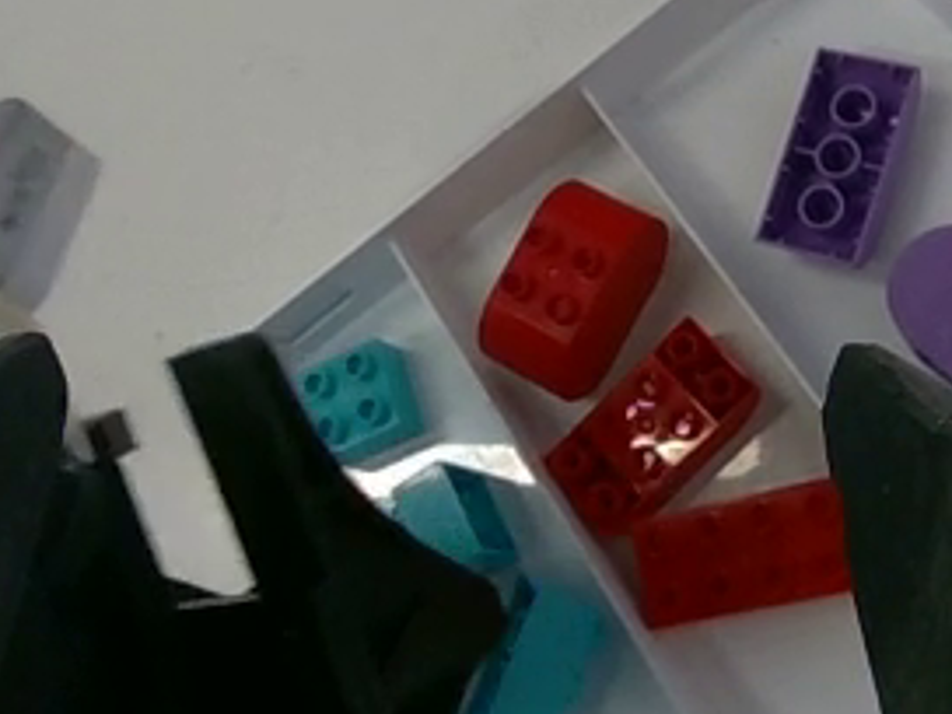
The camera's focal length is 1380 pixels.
Please say whether the purple rectangular brick @ (x=845, y=145) is too wide for gripper fingers that open to 2.5 in.
A) No B) Yes

A) No

The purple rectangular brick @ (x=845, y=145) is where the small teal brick @ (x=362, y=404) has to end up. Which way does it move, left or right?
A) left B) right

B) right

If the robot picked up the purple rectangular brick @ (x=845, y=145), which way would it have to carry it in the image to reach the small teal brick @ (x=362, y=404), down or up?
A) down B) up

A) down

